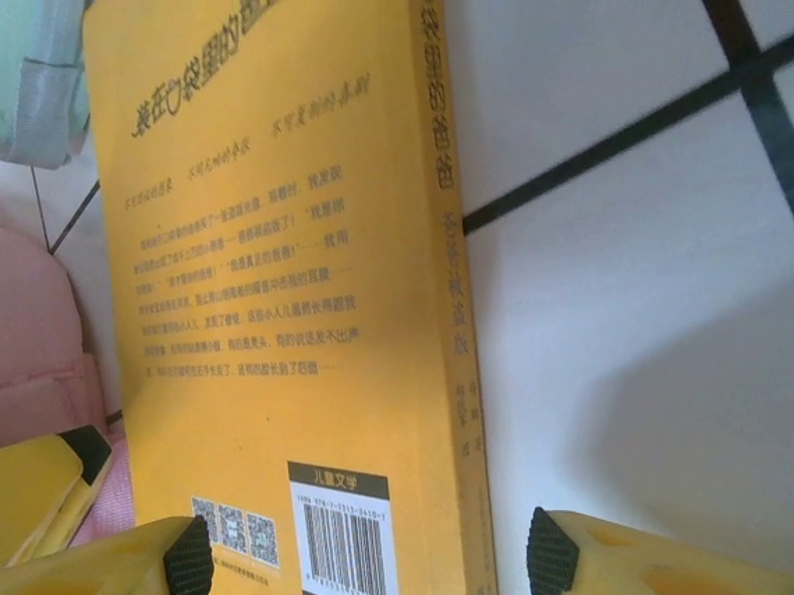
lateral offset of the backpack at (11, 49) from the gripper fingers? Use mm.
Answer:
139 mm to the left
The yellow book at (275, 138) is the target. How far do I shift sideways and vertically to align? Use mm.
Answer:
22 mm to the left and 57 mm up
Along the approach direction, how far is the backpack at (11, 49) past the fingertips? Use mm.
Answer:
176 mm
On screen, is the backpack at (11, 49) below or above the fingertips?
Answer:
above
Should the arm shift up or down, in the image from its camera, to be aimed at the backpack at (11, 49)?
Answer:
up
